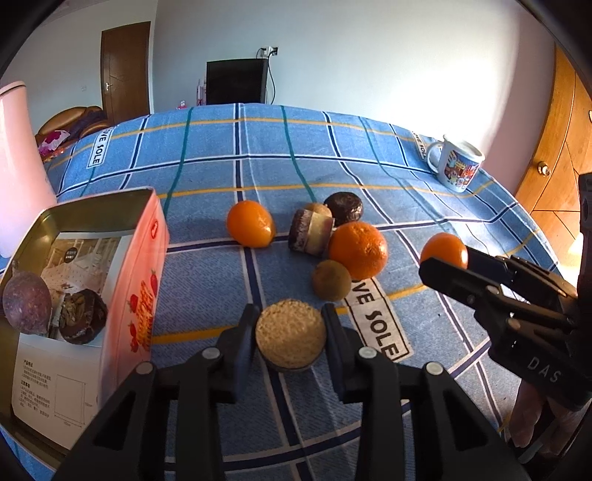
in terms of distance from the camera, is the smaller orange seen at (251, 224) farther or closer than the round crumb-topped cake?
farther
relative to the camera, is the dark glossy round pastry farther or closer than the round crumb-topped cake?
farther
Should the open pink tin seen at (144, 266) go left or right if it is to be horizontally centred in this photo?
right
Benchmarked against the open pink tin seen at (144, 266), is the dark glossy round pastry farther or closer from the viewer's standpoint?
farther
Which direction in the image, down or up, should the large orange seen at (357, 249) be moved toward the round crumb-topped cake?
down
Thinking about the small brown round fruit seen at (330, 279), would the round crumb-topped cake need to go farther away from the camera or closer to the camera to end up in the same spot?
farther
